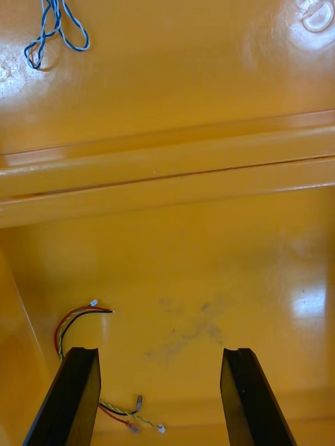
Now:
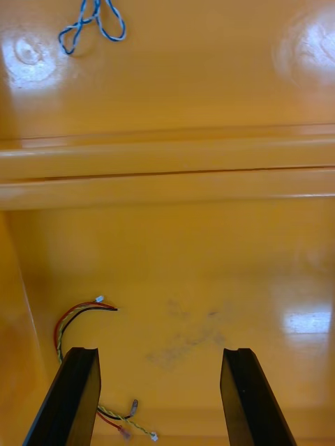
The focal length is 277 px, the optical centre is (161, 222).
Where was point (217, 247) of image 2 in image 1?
[202, 243]
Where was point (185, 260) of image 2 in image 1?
[172, 258]
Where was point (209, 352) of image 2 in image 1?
[205, 344]
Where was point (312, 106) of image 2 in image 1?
[282, 97]
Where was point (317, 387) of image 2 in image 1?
[314, 369]
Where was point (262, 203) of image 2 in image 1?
[243, 197]
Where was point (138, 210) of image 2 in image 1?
[122, 214]
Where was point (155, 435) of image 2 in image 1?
[162, 427]
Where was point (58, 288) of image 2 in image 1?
[54, 296]
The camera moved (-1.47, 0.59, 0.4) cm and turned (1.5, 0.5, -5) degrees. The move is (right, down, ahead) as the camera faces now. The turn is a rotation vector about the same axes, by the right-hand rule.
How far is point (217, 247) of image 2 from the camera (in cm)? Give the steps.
In image 1: (202, 243)
Lens distortion: small
With the camera's turn undone = (202, 243) rotated by (-1.5, -0.5, 5) degrees = (197, 254)
Parallax in x = 197 − 217 = -20 px
Pixels from centre = 197 − 161 = 36 px
Depth = (focal length × move right − pixels from centre × move ahead) ÷ parallax = (277 × (-1.47) − 36 × 0.4) ÷ (-20) = (-407.19 − 14.4) ÷ (-20) = -421.59 ÷ (-20) = 21.1 cm
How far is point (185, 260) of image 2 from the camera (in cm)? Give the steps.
In image 1: (172, 258)
Lens distortion: small
With the camera's turn undone = (172, 258) rotated by (-1.5, -0.5, 5) degrees = (166, 266)
Parallax in x = 166 − 185 = -19 px
Pixels from centre = 166 − 161 = 5 px
Depth = (focal length × move right − pixels from centre × move ahead) ÷ parallax = (277 × (-1.47) − 5 × 0.4) ÷ (-19) = (-407.19 − 2) ÷ (-19) = -409.19 ÷ (-19) = 21.5 cm
